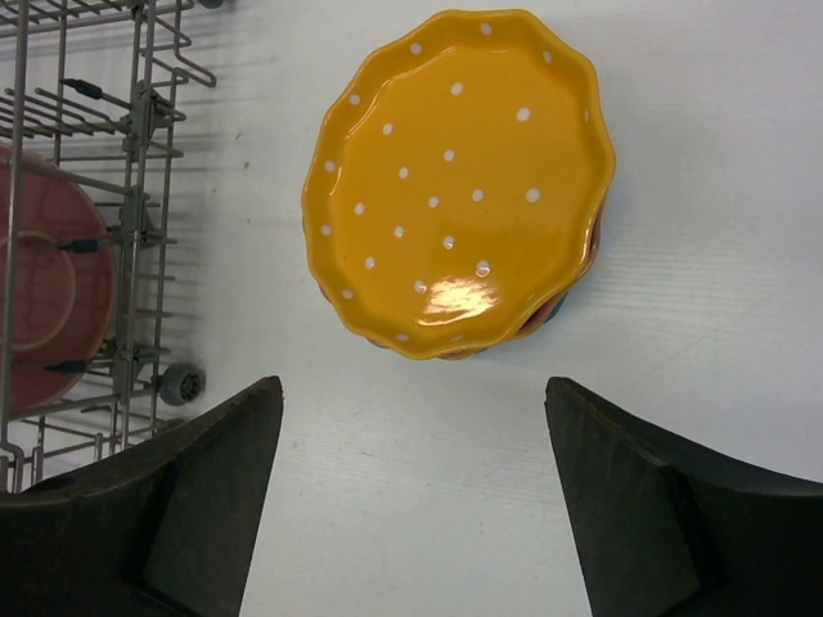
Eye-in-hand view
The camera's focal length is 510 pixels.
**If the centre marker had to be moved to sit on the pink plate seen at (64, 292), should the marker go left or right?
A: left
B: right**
A

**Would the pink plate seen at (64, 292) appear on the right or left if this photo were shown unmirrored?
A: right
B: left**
B

